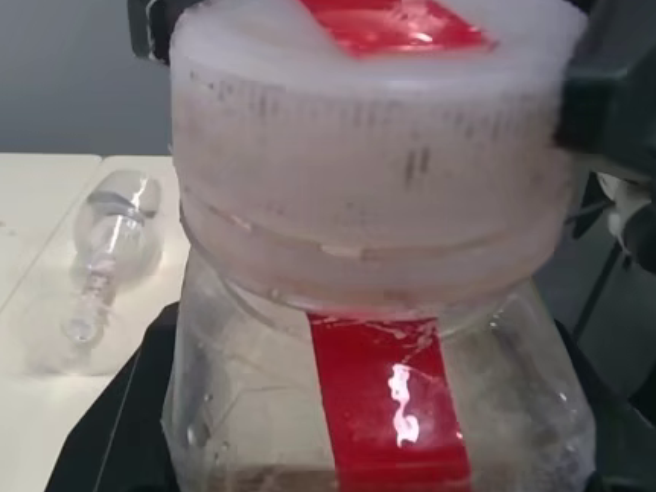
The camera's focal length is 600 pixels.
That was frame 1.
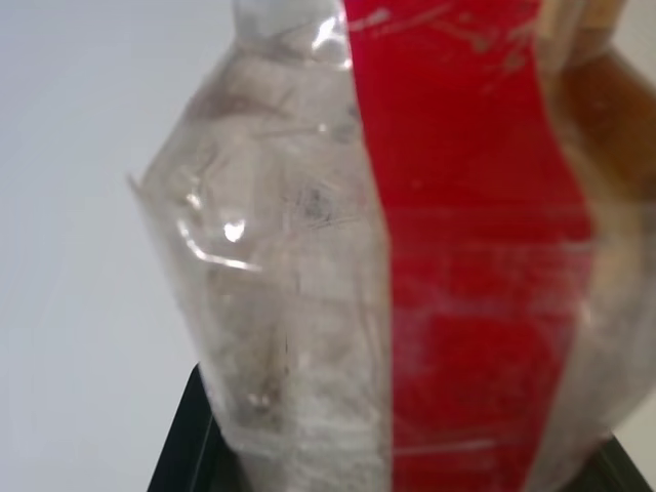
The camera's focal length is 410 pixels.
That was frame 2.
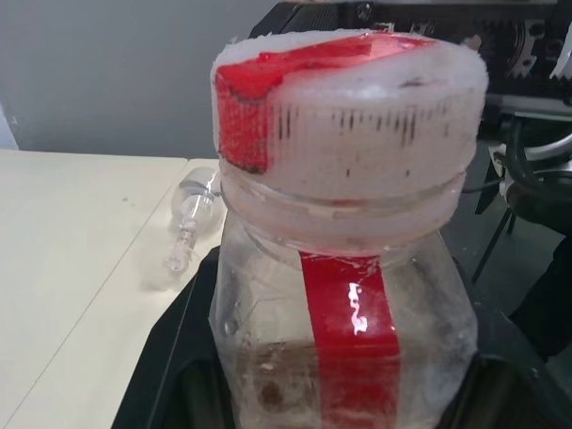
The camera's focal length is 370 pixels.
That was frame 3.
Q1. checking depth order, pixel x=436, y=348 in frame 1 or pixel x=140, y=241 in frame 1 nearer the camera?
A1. Pixel x=436, y=348 in frame 1

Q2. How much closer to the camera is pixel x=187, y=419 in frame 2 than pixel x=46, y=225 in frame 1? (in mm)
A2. 457 millimetres

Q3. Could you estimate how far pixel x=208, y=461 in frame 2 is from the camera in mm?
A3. 63 millimetres

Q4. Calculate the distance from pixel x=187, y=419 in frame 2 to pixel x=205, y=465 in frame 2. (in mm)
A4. 8 millimetres

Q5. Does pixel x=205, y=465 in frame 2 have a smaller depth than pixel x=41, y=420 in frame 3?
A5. Yep

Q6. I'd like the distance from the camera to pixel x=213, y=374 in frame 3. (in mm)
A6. 60 millimetres

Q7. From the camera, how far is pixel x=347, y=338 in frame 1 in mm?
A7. 60 millimetres

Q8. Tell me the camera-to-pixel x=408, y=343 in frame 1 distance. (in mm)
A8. 61 millimetres

